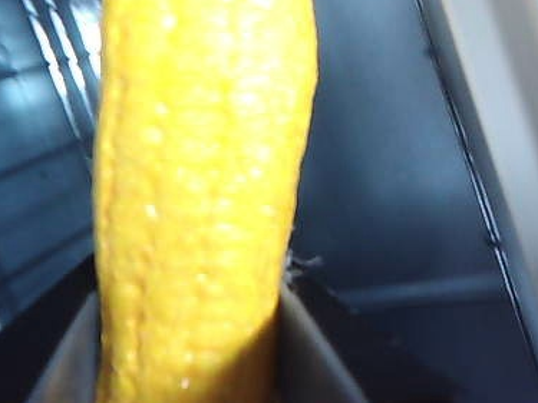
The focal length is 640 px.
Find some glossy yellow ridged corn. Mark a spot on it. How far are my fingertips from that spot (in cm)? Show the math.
Where the fingertips would meet: pixel (188, 270), depth ≈ 13.4 cm
Glossy yellow ridged corn: pixel (208, 19), depth ≈ 9.2 cm
Ahead = object depth - fingertip depth = 9.2 - 13.4 = -4.2 cm
Right of the fingertips ≈ 0.3 cm
Down from the fingertips ≈ -4.4 cm
Distance = √(ahead² + right² + down²) = √((-4.2)² + 0.3² + (-4.4)²) = 6.1 cm
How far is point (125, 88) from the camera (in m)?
0.096
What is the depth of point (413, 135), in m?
0.303
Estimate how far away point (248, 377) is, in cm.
10.4
